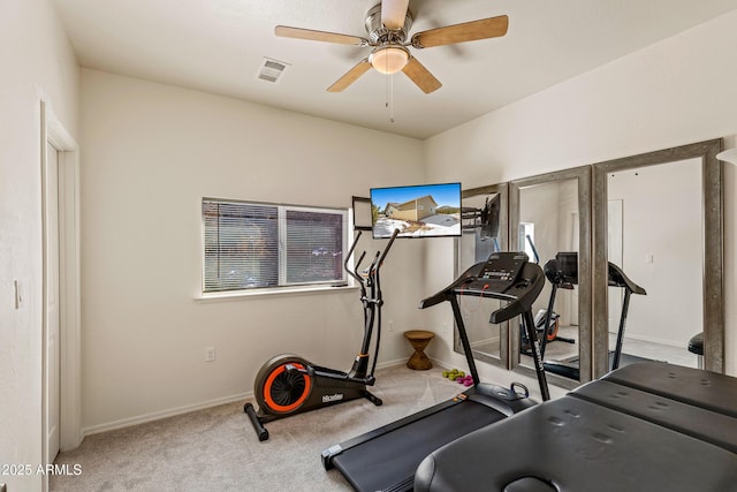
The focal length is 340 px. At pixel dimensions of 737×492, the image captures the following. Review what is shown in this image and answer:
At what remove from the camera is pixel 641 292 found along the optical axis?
7.98 ft

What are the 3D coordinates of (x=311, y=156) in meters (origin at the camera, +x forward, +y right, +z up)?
(3.58, -0.60, 0.95)

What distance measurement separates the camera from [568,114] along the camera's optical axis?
9.37 feet

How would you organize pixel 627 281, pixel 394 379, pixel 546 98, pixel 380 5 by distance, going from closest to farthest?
pixel 380 5
pixel 627 281
pixel 546 98
pixel 394 379

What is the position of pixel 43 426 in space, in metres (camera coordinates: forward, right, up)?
(1.67, -1.60, -0.89)

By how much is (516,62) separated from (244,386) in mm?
3584

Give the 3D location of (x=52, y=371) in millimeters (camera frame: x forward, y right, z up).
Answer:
(2260, -2104, -836)

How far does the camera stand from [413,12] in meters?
2.01

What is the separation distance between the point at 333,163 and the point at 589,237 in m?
2.51

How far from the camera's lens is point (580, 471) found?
0.85m

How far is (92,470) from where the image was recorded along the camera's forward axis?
2.14m

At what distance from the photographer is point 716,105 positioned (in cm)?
210

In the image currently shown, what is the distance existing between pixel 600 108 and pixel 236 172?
10.2ft

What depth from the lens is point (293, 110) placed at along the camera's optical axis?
11.3 ft

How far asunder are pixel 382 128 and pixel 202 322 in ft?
9.19

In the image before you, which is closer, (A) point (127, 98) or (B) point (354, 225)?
(A) point (127, 98)

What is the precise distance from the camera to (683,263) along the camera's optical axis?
2.24m

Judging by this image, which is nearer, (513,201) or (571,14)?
(571,14)

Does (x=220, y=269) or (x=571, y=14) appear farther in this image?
(x=220, y=269)

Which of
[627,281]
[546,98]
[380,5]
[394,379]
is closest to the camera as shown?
[380,5]

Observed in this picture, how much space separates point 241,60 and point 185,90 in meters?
0.78

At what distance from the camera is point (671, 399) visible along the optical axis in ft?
4.18

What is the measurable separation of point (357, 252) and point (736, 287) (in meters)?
2.98
